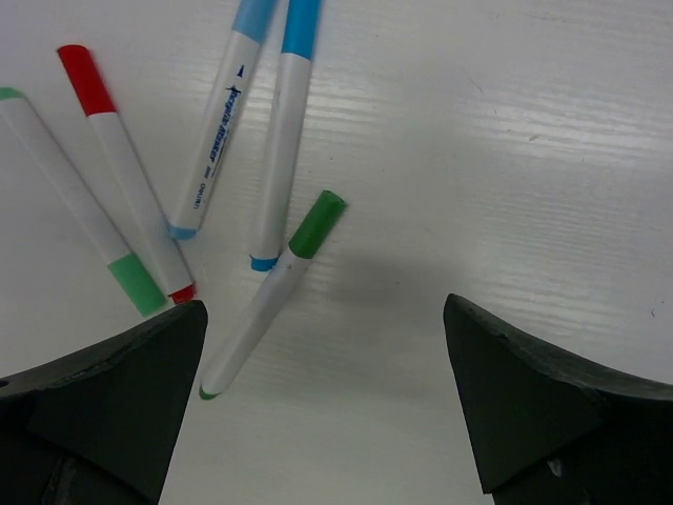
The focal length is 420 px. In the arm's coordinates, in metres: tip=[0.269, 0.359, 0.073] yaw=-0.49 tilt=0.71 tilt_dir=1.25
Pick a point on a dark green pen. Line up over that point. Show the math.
Dark green pen: pixel (268, 300)
Spot straight below the gripper: (341, 280)
Offset right in the image: about -0.035 m
Offset up in the image: about -0.011 m
Image right, in the arm's axes = (cos(yaw), sin(yaw)) = (cos(-0.49), sin(-0.49)) = (0.882, -0.471)
Image up, in the arm's axes = (-sin(yaw), cos(yaw)) = (0.471, 0.882)
Move = offset right * image right + offset up * image up = -0.035 * (0.882, -0.471) + (-0.011) * (0.471, 0.882) = (-0.036, 0.007) m
Goal = tip + move = (0.269, 0.359) + (-0.036, 0.007) = (0.233, 0.366) m
Length of the move = sqrt((-0.036)^2 + 0.007^2) = 0.037 m
Lined up to begin with (within 0.02 m)? 0.037 >= 0.02, so no
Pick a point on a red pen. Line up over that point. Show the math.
Red pen: pixel (127, 169)
Spot straight below the gripper: (341, 280)
Offset right in the image: about -0.097 m
Offset up in the image: about 0.052 m
Image right, in the arm's axes = (cos(yaw), sin(yaw)) = (cos(-0.49), sin(-0.49)) = (0.882, -0.471)
Image up, in the arm's axes = (-sin(yaw), cos(yaw)) = (0.471, 0.882)
Move = offset right * image right + offset up * image up = -0.097 * (0.882, -0.471) + 0.052 * (0.471, 0.882) = (-0.061, 0.092) m
Goal = tip + move = (0.269, 0.359) + (-0.061, 0.092) = (0.208, 0.451) m
Length of the move = sqrt((-0.061)^2 + 0.092^2) = 0.110 m
Lined up to begin with (within 0.02 m)? 0.110 >= 0.02, so no
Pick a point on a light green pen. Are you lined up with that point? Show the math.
Light green pen: pixel (74, 201)
Spot straight below the gripper: (341, 280)
Offset right in the image: about -0.125 m
Offset up in the image: about 0.037 m
Image right, in the arm's axes = (cos(yaw), sin(yaw)) = (cos(-0.49), sin(-0.49)) = (0.882, -0.471)
Image up, in the arm's axes = (-sin(yaw), cos(yaw)) = (0.471, 0.882)
Move = offset right * image right + offset up * image up = -0.125 * (0.882, -0.471) + 0.037 * (0.471, 0.882) = (-0.093, 0.092) m
Goal = tip + move = (0.269, 0.359) + (-0.093, 0.092) = (0.176, 0.451) m
Length of the move = sqrt((-0.093)^2 + 0.092^2) = 0.131 m
Lined up (within 0.02 m)? 0.131 >= 0.02, so no
